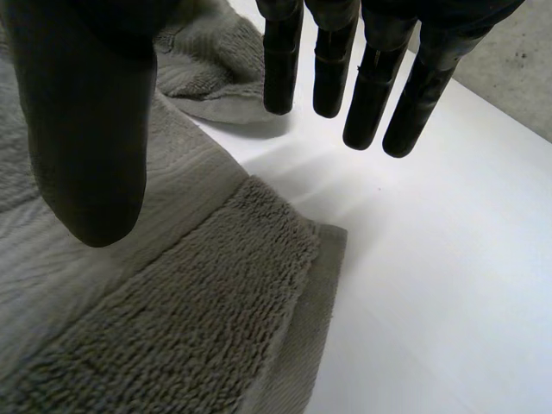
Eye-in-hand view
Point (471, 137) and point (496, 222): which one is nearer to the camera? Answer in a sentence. Of point (471, 137) and point (496, 222), the lower depth value goes to point (496, 222).
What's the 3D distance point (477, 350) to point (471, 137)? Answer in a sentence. Measured point to point, point (477, 350) and point (471, 137) are 31.9 cm apart.
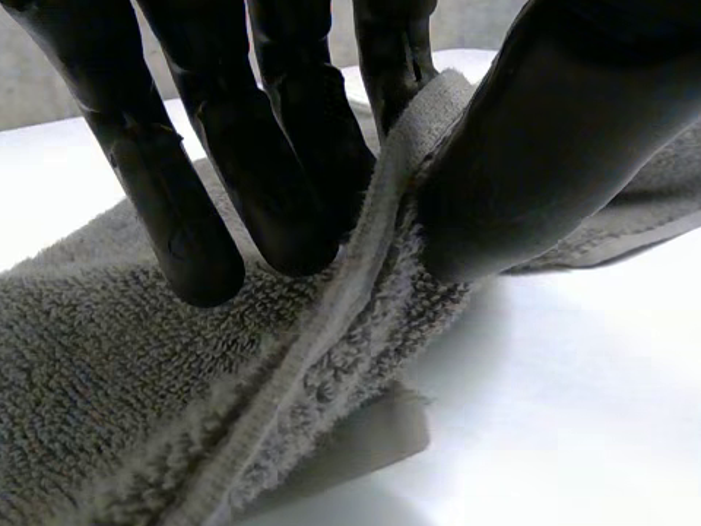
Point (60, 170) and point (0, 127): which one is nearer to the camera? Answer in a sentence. Of point (60, 170) and point (0, 127), the lower depth value goes to point (60, 170).
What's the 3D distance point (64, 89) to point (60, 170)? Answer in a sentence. Measured point to point, point (64, 89) and point (60, 170) are 19.3 cm apart.
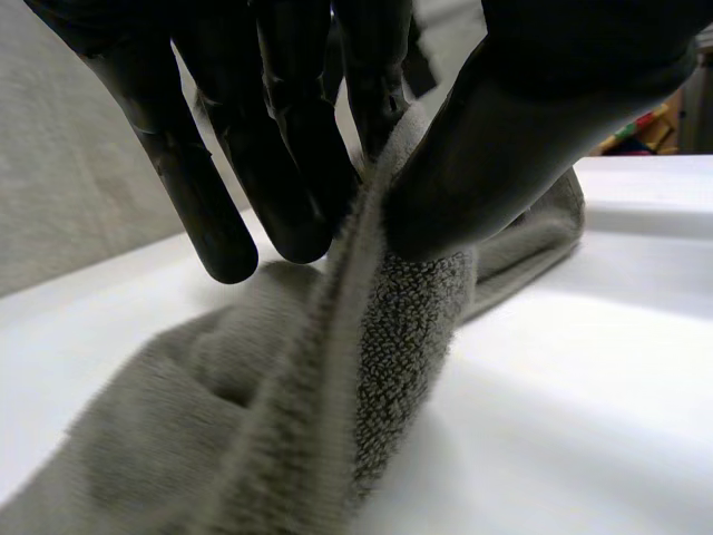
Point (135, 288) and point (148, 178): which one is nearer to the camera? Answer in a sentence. Of point (135, 288) and point (148, 178), the lower depth value goes to point (135, 288).
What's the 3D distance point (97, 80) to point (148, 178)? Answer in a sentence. Measured point to point, point (97, 80) and point (148, 178) are 15.7 cm apart.
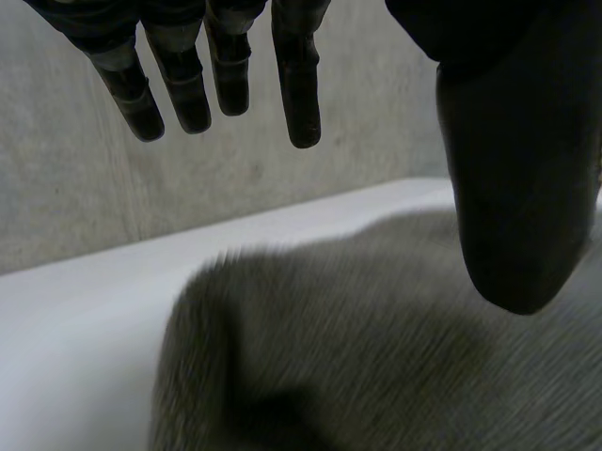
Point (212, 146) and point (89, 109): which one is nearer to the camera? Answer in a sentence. Of point (212, 146) and point (89, 109), the lower depth value goes to point (89, 109).
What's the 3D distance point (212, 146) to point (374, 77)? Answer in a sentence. Measured point to point, point (212, 146) and point (374, 77) are 41.0 cm apart.
